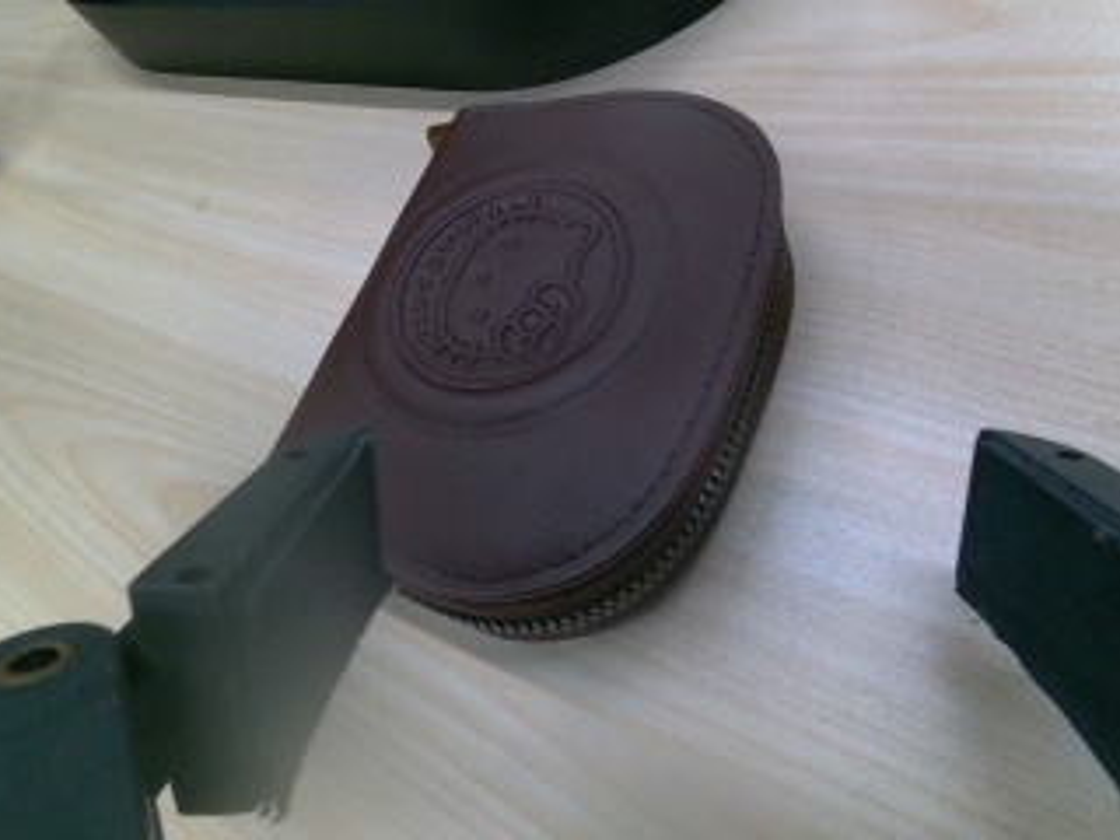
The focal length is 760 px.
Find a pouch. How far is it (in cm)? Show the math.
Pixel: (554, 358)
Endpoints: (432, 604), (699, 99)
Apparent size = sqrt((699 - 432)^2 + (604 - 99)^2) = 571 px
Physical size ≈ 10.8 cm
Distance = focal length * physical size / apparent size = 760 * 10.8 / 571 = 14.4 cm
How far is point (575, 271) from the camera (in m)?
0.14
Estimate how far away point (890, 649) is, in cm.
12.1
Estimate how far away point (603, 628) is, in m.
0.13
